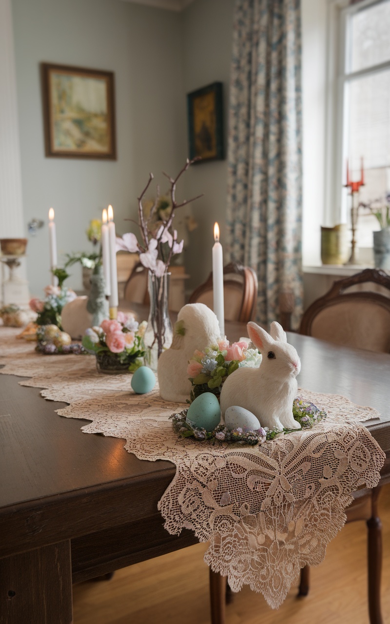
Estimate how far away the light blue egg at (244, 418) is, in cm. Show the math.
Opposite edges: (224, 420), (258, 420)
Physical size: about 4.6 cm
Size in pixels = 258 - 224 = 34 px
Focal length: about 540 px
Depth = focal length * physical size / size in pixels = 540 * 4.6 / 34 = 73.1 cm
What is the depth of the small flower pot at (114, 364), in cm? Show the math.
Opposite edges: (96, 363), (129, 363)
Physical size: about 7.3 cm
Size in pixels = 129 - 96 = 33 px
Depth = focal length * physical size / size in pixels = 540 * 7.3 / 33 = 119.5 cm
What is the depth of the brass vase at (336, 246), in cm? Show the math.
Opposite edges: (336, 224), (336, 264)
Physical size: about 23.0 cm
Size in pixels = 264 - 224 = 40 px
Depth = focal length * physical size / size in pixels = 540 * 23.0 / 40 = 310.5 cm
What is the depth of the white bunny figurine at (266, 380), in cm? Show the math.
Opposite edges: (272, 321), (271, 429)
Physical size: about 14.9 cm
Size in pixels = sqrt((272 - 271)^2 + (429 - 321)^2) = 108 px
Depth = focal length * physical size / size in pixels = 540 * 14.9 / 108 = 74.5 cm
